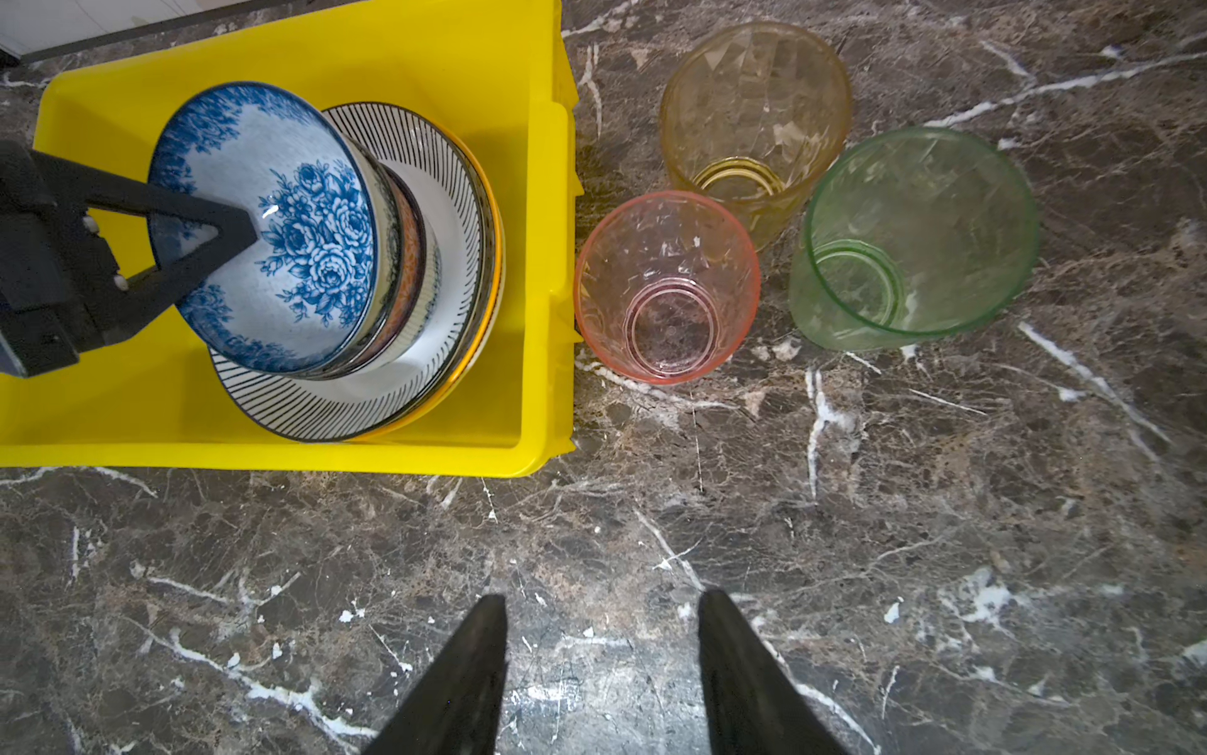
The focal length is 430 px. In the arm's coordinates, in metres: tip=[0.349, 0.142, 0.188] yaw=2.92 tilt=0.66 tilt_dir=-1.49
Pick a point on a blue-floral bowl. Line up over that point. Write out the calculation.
Blue-floral bowl: pixel (307, 228)
Where the gripper would land: (663, 506)
Error right in the picture ≈ -0.175 m
Error up in the picture ≈ 0.142 m
Picture right, in the arm's axes = (cos(yaw), sin(yaw)) = (cos(2.92), sin(2.92)) = (-0.976, 0.220)
Picture up, in the arm's axes = (-sin(yaw), cos(yaw)) = (-0.220, -0.976)
Move = error right × picture right + error up × picture up = -0.175 × (-0.976, 0.220) + 0.142 × (-0.220, -0.976) = (0.140, -0.177) m
Target = tip + move = (0.349, 0.142) + (0.140, -0.177) = (0.489, -0.035) m
Distance to move = √(0.140² + (-0.177)²) = 0.226 m
Already lined up (within 0.02 m)? 0.226 ≥ 0.02, so no
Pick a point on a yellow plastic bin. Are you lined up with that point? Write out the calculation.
Yellow plastic bin: pixel (391, 450)
Where the gripper would land: (663, 506)
Error right in the picture ≈ -0.118 m
Error up in the picture ≈ 0.033 m
Picture right, in the arm's axes = (cos(yaw), sin(yaw)) = (cos(2.92), sin(2.92)) = (-0.976, 0.220)
Picture up, in the arm's axes = (-sin(yaw), cos(yaw)) = (-0.220, -0.976)
Move = error right × picture right + error up × picture up = -0.118 × (-0.976, 0.220) + 0.033 × (-0.220, -0.976) = (0.108, -0.058) m
Target = tip + move = (0.349, 0.142) + (0.108, -0.058) = (0.457, 0.084) m
Distance to move = √(0.108² + (-0.058)²) = 0.123 m
Lined up (within 0.02 m)? 0.123 ≥ 0.02, so no
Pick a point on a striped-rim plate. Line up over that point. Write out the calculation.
Striped-rim plate: pixel (450, 262)
Where the gripper would land: (663, 506)
Error right in the picture ≈ -0.128 m
Error up in the picture ≈ 0.144 m
Picture right, in the arm's axes = (cos(yaw), sin(yaw)) = (cos(2.92), sin(2.92)) = (-0.976, 0.220)
Picture up, in the arm's axes = (-sin(yaw), cos(yaw)) = (-0.220, -0.976)
Move = error right × picture right + error up × picture up = -0.128 × (-0.976, 0.220) + 0.144 × (-0.220, -0.976) = (0.093, -0.169) m
Target = tip + move = (0.349, 0.142) + (0.093, -0.169) = (0.442, -0.027) m
Distance to move = √(0.093² + (-0.169)²) = 0.193 m
Already lined up (within 0.02 m)? 0.193 ≥ 0.02, so no
